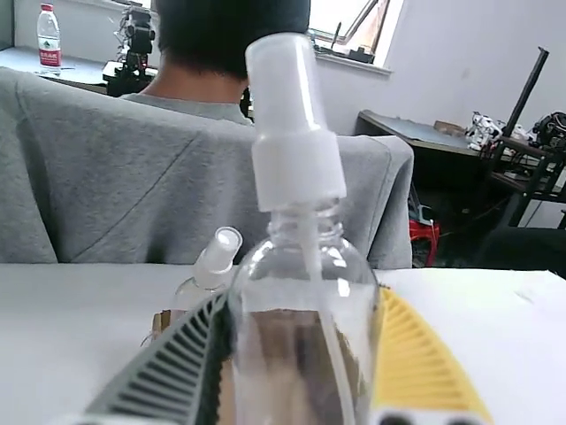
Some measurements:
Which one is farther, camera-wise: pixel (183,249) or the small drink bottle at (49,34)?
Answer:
the small drink bottle at (49,34)
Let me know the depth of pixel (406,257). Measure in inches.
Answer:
around 24.2 in
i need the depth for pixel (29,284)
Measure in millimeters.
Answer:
around 390 mm
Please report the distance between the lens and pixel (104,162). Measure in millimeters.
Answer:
around 435 mm
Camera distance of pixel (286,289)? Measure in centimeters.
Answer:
around 9.8 cm
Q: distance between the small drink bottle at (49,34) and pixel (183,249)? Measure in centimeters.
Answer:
around 165.0 cm
